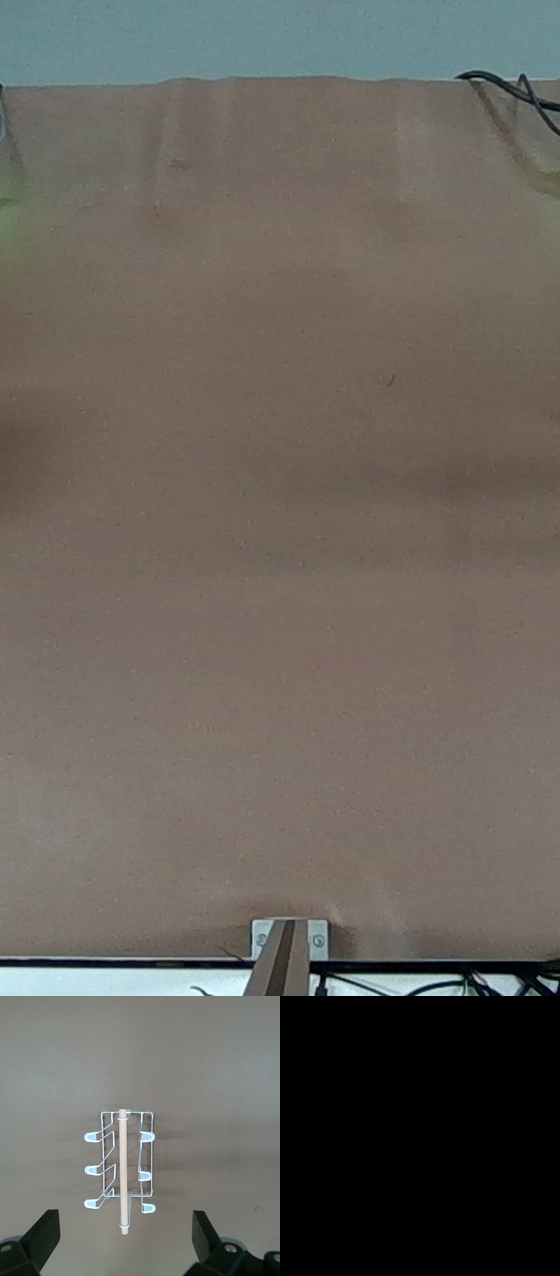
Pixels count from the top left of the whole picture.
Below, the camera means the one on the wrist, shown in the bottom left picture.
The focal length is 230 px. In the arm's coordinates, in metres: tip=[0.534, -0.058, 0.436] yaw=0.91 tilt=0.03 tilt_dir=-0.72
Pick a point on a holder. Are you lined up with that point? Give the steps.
Holder: pixel (146, 1176)
Spot straight below the gripper: (136, 1141)
Offset right in the picture ≈ 0.021 m
Offset up in the picture ≈ -0.048 m
Picture right, in the arm's axes = (cos(yaw), sin(yaw)) = (cos(0.91), sin(0.91)) = (0.614, 0.790)
Picture up, in the arm's axes = (-sin(yaw), cos(yaw)) = (-0.790, 0.614)
Move = offset right × picture right + offset up × picture up = 0.021 × (0.614, 0.790) + (-0.048) × (-0.790, 0.614) = (0.051, -0.013) m
New position = tip + move = (0.534, -0.058) + (0.051, -0.013) = (0.585, -0.071) m
Distance to move = √(0.051² + (-0.013)²) = 0.053 m
Lined up (within 0.02 m)? 0.053 ≥ 0.02, so no
